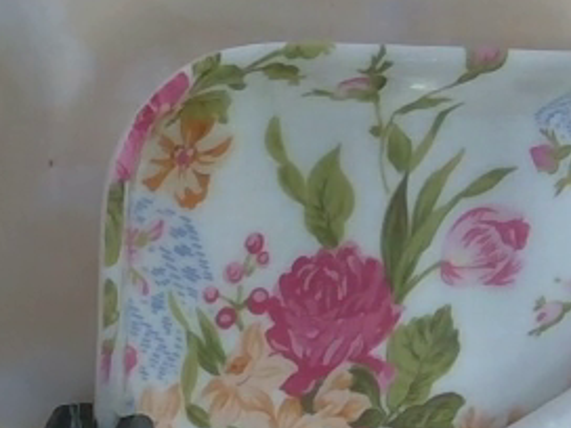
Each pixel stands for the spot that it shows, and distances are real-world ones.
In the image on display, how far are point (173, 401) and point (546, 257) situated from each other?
0.08 metres

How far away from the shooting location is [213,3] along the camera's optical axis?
14.7 cm

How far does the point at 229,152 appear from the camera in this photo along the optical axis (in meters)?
0.15

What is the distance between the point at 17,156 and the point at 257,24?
0.145ft

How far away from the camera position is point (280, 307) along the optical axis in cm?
15.9

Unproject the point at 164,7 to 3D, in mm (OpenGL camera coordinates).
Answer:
(-19, 32, -144)

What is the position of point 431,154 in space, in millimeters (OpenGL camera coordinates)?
(24, 10, -167)

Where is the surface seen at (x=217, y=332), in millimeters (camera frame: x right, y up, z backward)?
(-12, -20, -154)

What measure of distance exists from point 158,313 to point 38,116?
0.04 meters

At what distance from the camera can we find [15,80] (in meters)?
0.13

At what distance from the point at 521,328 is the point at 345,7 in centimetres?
7.1

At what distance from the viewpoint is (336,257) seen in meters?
0.16

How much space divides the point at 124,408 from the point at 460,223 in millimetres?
69

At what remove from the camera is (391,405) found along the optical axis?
0.17 metres

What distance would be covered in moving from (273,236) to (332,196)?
1.2 cm

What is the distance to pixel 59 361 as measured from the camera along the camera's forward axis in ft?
0.47

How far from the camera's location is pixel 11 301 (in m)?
0.14

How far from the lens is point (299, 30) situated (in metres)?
0.16
